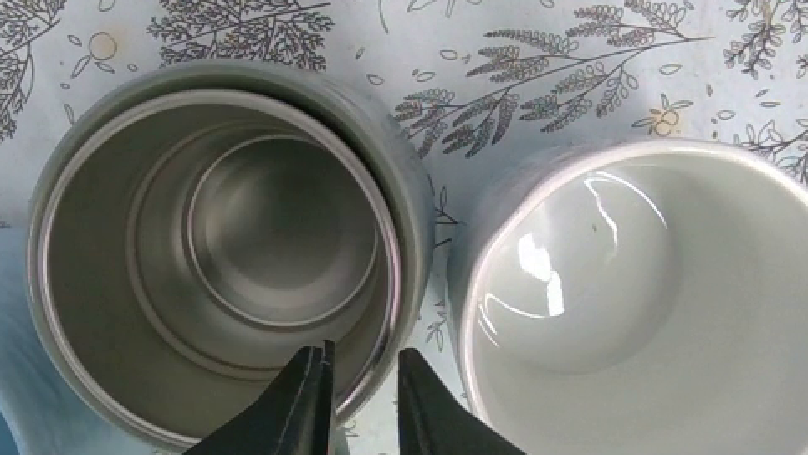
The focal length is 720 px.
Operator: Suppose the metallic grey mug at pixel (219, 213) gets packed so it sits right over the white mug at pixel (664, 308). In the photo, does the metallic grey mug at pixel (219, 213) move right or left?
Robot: right
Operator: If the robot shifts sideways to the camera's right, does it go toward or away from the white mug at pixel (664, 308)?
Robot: toward
